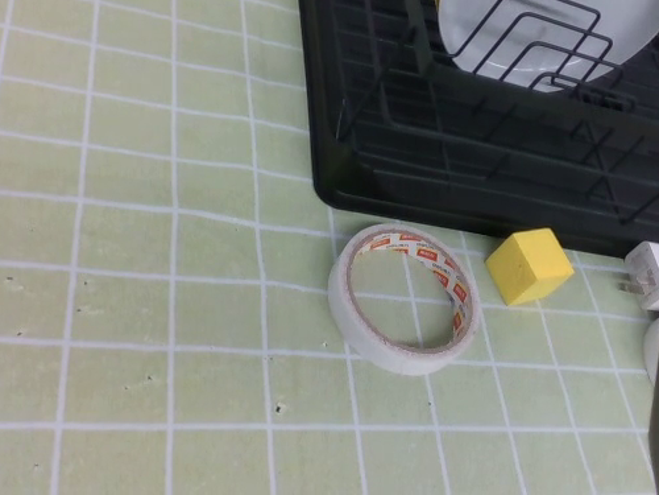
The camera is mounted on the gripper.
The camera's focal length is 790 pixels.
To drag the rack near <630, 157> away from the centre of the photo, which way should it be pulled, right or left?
Right.
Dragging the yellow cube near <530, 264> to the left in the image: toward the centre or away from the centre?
Toward the centre.
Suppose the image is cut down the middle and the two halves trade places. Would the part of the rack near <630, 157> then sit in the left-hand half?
Yes.
